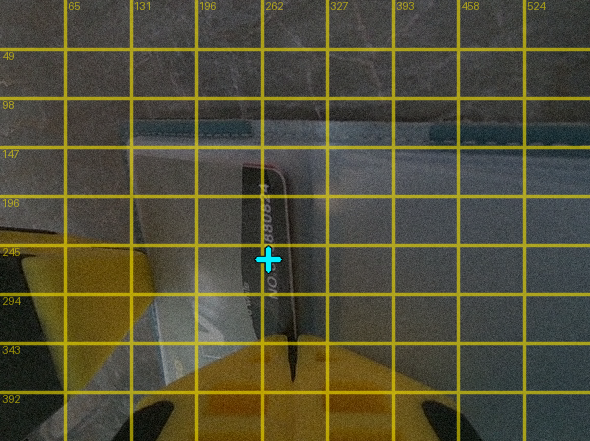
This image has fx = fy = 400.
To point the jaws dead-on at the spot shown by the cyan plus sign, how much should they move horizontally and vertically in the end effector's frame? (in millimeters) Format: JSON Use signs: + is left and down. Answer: {"left_mm": 6, "down_mm": -22}
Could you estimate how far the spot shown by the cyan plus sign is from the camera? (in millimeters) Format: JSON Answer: {"result_mm": 89}
